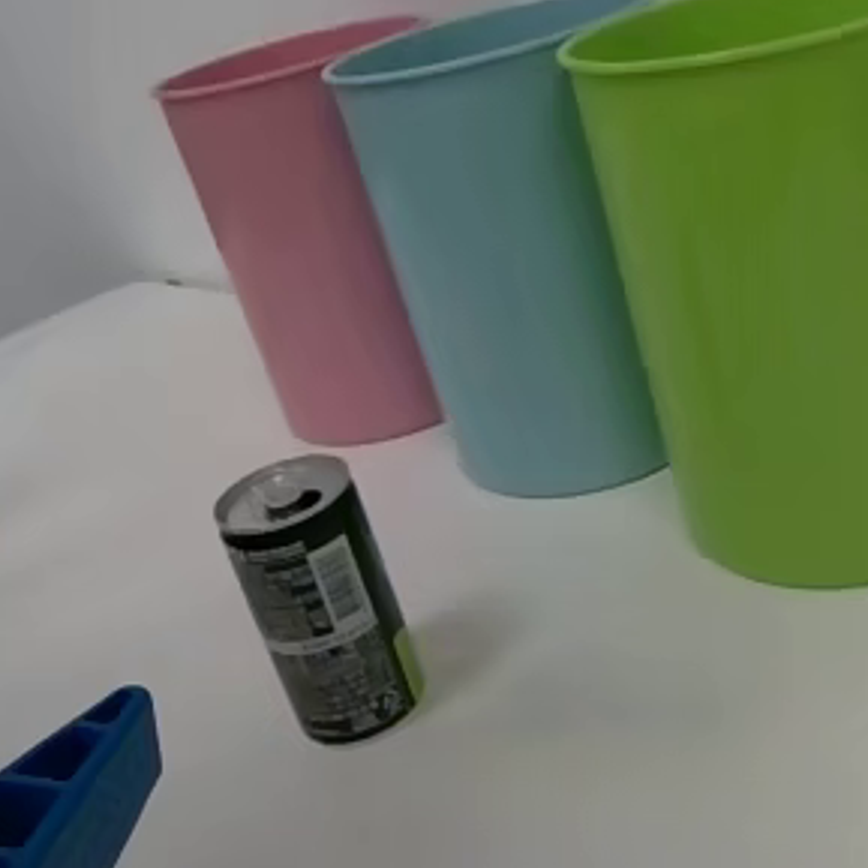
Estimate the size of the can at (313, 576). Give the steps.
Physical size ≈ 11.2 cm
Endpoints: (270, 467), (377, 735)
Apparent size = sqrt((377 - 270)^2 + (735 - 467)^2) = 289 px
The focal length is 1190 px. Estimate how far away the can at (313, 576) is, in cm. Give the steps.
Distance from the camera = focal length * physical size / apparent size = 1190 * 11.2 / 289 = 46.1 cm
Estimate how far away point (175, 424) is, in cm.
79.8
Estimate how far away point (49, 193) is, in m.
1.203
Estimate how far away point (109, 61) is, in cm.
100.3
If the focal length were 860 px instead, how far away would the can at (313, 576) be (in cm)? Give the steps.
Distance from the camera = focal length * physical size / apparent size = 860 * 11.2 / 289 = 33.3 cm
